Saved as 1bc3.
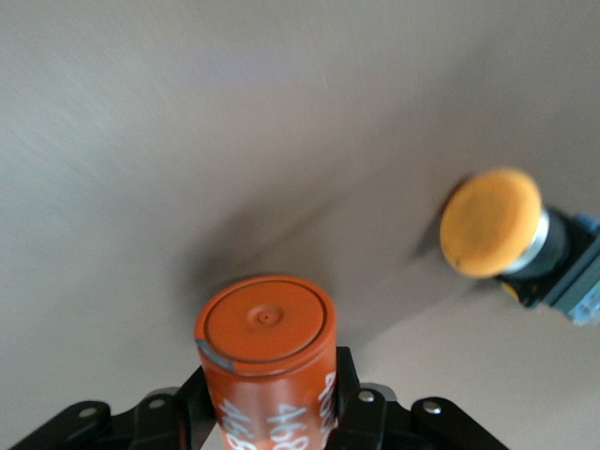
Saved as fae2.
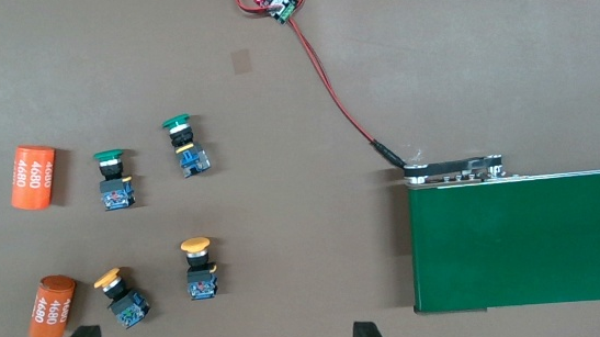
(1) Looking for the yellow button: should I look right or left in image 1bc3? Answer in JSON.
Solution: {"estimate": "right"}
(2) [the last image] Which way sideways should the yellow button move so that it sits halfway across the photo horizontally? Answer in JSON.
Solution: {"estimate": "right"}
